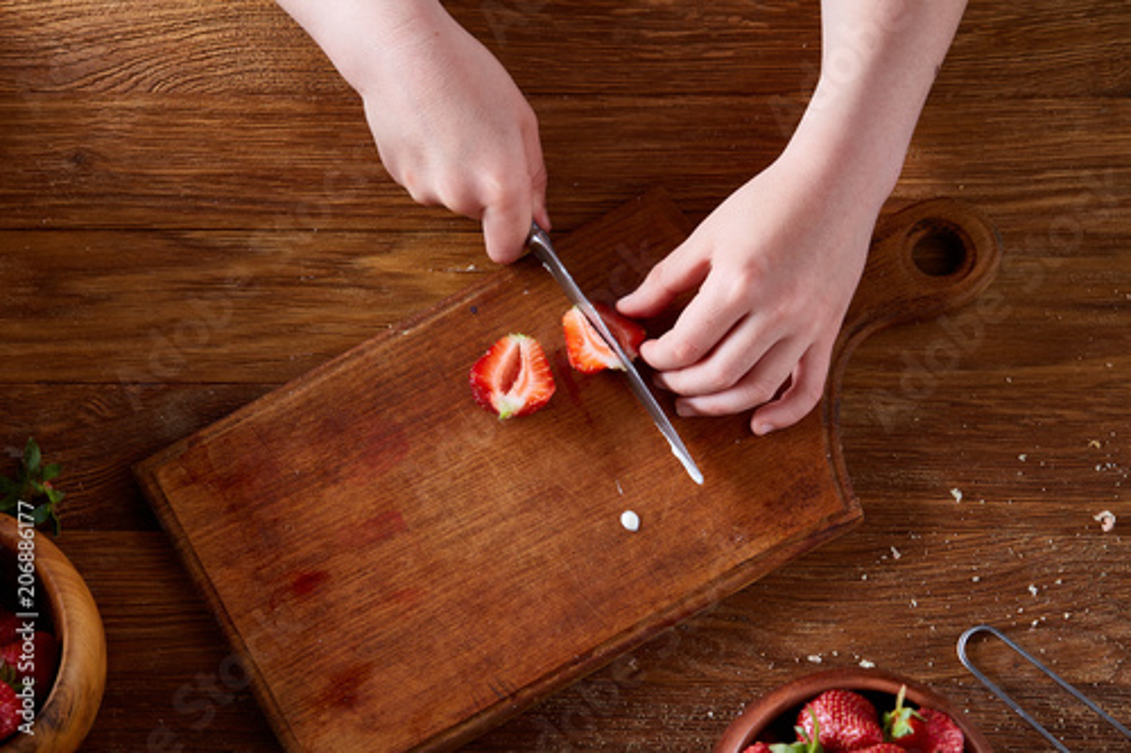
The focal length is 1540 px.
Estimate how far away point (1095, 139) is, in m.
0.75
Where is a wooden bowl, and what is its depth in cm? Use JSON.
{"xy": [829, 679], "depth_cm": 64.6}
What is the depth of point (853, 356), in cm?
72.9
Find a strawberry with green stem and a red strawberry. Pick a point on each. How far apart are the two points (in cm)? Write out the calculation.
Strawberry with green stem: at (842, 720), depth ≈ 63.2 cm
Red strawberry: at (512, 376), depth ≈ 70.0 cm
Gap across the image ≈ 19.7 cm
Depth gap = 70.0 - 63.2 = 6.8 cm
Straight-line distance = √(gap across the image² + depth gap²) = √(19.7² + 6.8²) = 20.8 cm
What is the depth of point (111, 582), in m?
0.69
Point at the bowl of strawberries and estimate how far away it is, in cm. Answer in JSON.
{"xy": [851, 717], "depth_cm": 63.2}
